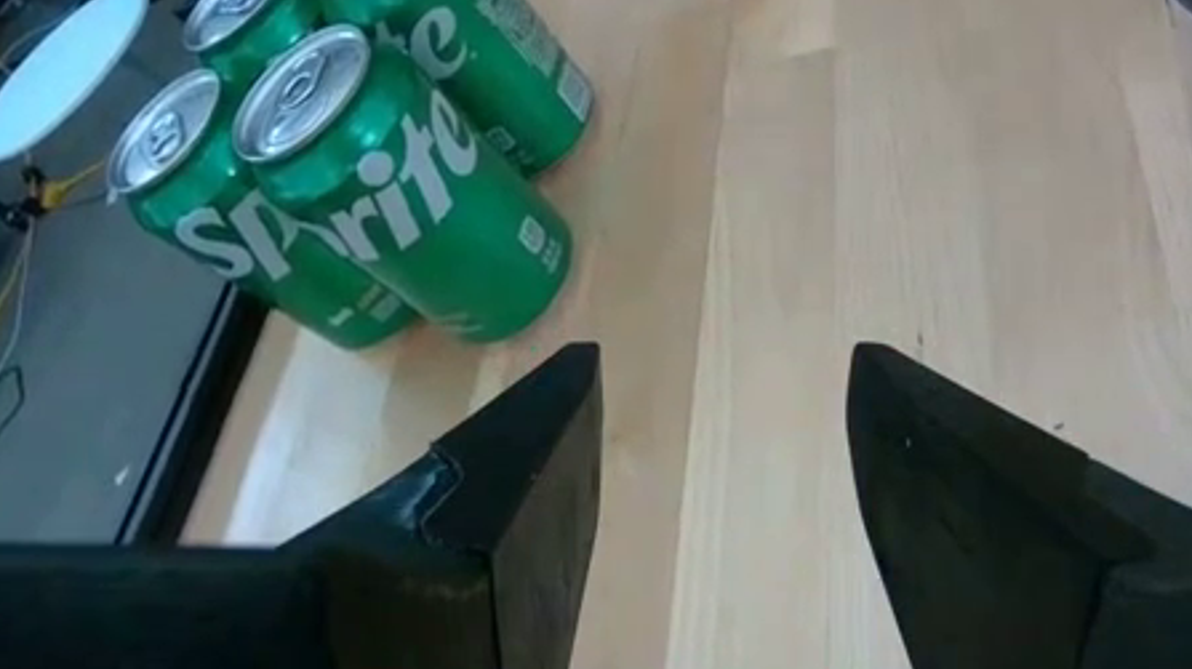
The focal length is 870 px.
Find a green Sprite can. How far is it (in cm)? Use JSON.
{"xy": [180, 177], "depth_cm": 29.4}
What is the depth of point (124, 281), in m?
2.595
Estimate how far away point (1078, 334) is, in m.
0.235
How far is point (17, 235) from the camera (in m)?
3.214
